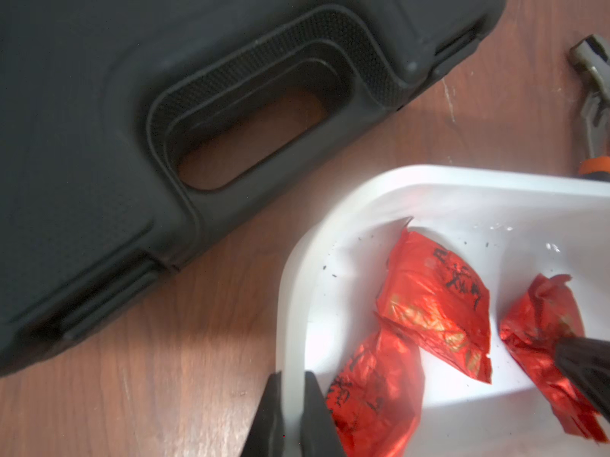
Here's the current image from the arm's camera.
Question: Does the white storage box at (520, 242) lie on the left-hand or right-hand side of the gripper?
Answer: Confirmed: right.

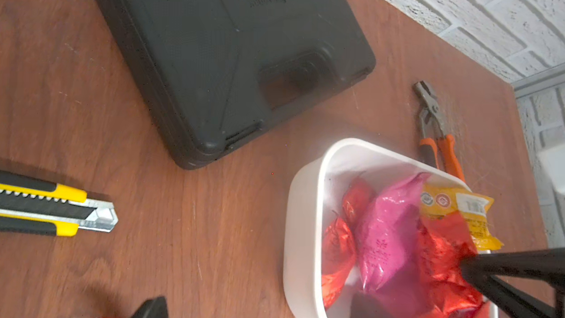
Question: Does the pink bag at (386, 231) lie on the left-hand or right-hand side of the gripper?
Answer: Confirmed: right.

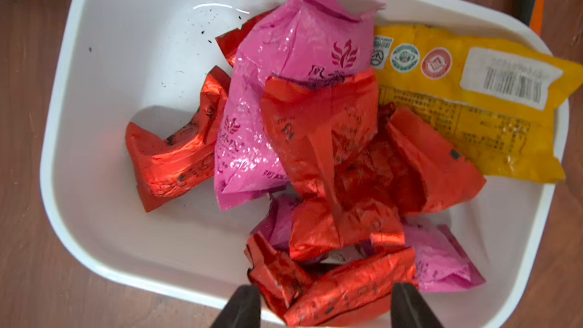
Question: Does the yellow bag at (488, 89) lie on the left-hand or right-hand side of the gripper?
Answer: Confirmed: right.

